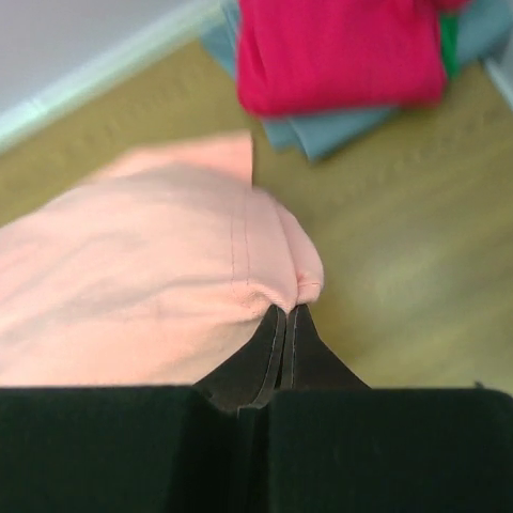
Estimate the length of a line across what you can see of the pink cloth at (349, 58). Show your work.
Actual size: about 20.5 cm
Opposite edges: (237, 58), (440, 58)
Size in the image = 440 - 237 = 203 px
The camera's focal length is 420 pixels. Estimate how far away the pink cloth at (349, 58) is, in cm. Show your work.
Distance = focal length * actual size / size in the image = 420 * 20.5 / 203 = 42.4 cm
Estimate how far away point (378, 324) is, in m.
0.43
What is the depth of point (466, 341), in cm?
41.6
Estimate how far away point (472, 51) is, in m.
0.45
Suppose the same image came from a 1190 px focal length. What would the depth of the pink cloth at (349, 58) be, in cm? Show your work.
Distance = focal length * actual size / size in the image = 1190 * 20.5 / 203 = 120.2 cm
